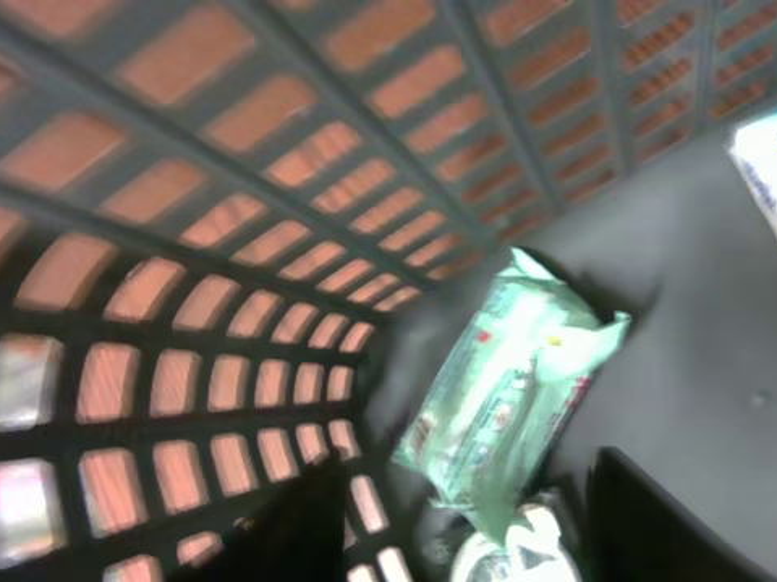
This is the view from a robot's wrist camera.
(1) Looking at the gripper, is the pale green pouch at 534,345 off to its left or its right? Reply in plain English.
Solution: To reach the pale green pouch at 534,345, the hand has to go right.
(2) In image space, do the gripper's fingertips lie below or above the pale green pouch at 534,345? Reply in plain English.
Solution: The gripper's fingertips appear below the pale green pouch at 534,345 in the frame.
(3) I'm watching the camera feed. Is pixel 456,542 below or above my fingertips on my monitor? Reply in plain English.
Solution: In the 2D image, pixel 456,542 is below the fingertips.
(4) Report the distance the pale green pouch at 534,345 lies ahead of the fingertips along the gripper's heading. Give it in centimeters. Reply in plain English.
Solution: In the gripper's forward direction, the gap from the tips to the pale green pouch at 534,345 measures 11.5 cm.
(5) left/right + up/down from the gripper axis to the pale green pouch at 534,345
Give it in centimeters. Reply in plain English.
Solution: The sideways and vertical offset from the gripper's axis to the pale green pouch at 534,345 is 2.9 cm right and 4.3 cm down.
